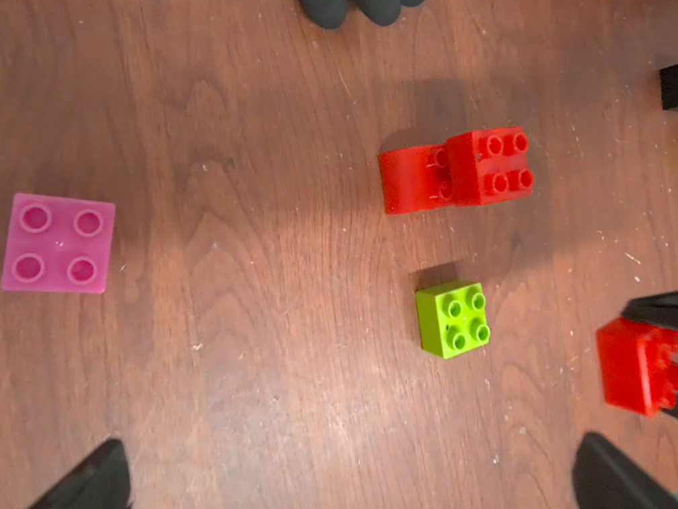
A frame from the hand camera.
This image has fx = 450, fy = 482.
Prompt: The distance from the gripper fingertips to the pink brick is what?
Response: 13.1 cm

